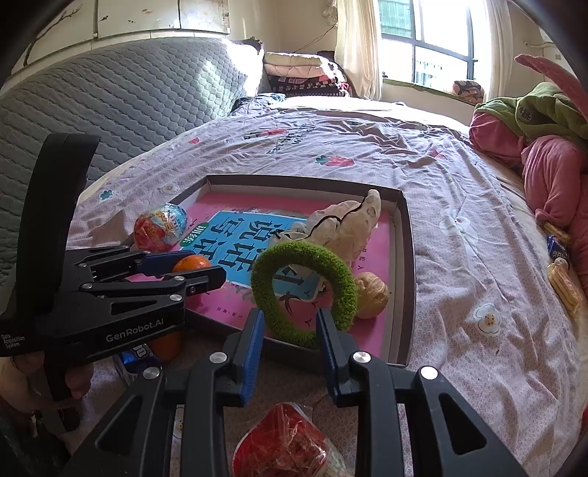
What is the depth value of the surface at (233,323)? I need it in millimeters. Leave out the unit.
Answer:
164
Is the gap between the camera and the surface at (328,351) smaller than 210 millimetres?
Answer:
Yep
What is the depth value of the surface at (427,249)? I need it in millimeters. Leave out the unit.
Answer:
211
The surface at (448,114) and the surface at (246,113): which is further from the camera?
Answer:
surface at (448,114)
Which is farther from the spot the photo was taken from, the surface at (311,147) or the surface at (368,109)?
Answer:
surface at (368,109)
Kindly provide the distance between the surface at (427,249) and the surface at (368,109). I need it in millimeters. Leave out the unit.
Answer:
968
Quick check: how far is the surface at (311,147) from the surface at (448,114)? I need it in millimeters. Leave out the unit.
Answer:
2589
